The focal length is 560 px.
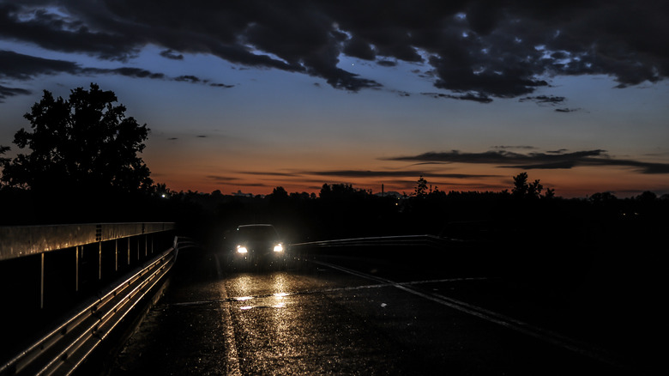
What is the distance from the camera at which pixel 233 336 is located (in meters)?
7.35

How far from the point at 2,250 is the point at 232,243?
14437mm

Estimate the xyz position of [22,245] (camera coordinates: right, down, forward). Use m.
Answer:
(-2.55, 0.47, 4.61)

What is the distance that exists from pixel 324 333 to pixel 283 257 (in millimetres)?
11289

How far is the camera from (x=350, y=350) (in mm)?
6406

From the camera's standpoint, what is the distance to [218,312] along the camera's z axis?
9.42m

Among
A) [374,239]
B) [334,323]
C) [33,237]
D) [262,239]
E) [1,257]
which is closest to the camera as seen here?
[1,257]

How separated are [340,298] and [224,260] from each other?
14.8 metres

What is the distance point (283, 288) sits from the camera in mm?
12344

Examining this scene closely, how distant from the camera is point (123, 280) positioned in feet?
24.1

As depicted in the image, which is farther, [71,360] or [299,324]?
[299,324]

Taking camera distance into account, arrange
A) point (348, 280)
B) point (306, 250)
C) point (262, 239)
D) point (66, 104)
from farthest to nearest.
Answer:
point (66, 104), point (306, 250), point (262, 239), point (348, 280)

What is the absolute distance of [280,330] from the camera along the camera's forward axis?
7652mm

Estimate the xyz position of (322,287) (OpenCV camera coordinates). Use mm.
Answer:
(-257, 2195, 12461)

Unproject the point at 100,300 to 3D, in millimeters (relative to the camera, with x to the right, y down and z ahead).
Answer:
(-2384, 1142, 5738)

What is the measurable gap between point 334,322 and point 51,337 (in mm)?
4648

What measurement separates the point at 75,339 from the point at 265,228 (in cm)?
1587

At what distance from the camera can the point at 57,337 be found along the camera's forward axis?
13.8ft

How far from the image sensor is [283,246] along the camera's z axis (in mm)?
18641

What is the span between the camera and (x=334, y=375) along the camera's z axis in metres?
5.42

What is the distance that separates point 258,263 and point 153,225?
14.1 feet

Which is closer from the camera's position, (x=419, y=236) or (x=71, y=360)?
(x=71, y=360)

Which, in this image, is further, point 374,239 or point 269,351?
point 374,239
